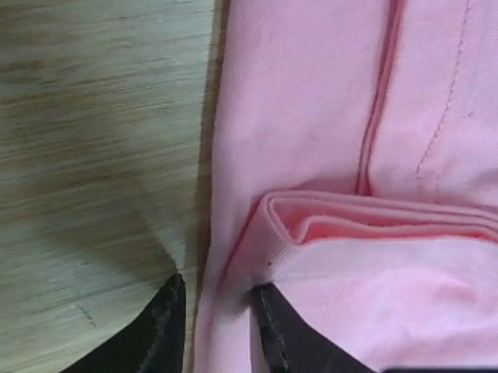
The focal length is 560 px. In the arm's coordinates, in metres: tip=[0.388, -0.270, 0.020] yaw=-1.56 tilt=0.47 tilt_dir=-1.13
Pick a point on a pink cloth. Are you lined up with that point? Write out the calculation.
Pink cloth: at (450, 152)
Going straight down, the gripper lands at: (220, 288)
Gap right in the image ≈ 0.065 m
Gap up in the image ≈ 0.029 m
Image right, in the arm's axes = (cos(yaw), sin(yaw)) = (cos(-1.56), sin(-1.56)) = (0.011, -1.000)
Image up, in the arm's axes = (-sin(yaw), cos(yaw)) = (1.000, 0.011)
Move = gap right × image right + gap up × image up = 0.065 × (0.011, -1.000) + 0.029 × (1.000, 0.011) = (0.030, -0.065) m
Goal = tip + move = (0.388, -0.270) + (0.030, -0.065) = (0.418, -0.335) m
Distance to move = √(0.030² + (-0.065)²) = 0.072 m
Lined up (within 0.02 m)? 0.072 ≥ 0.02, so no
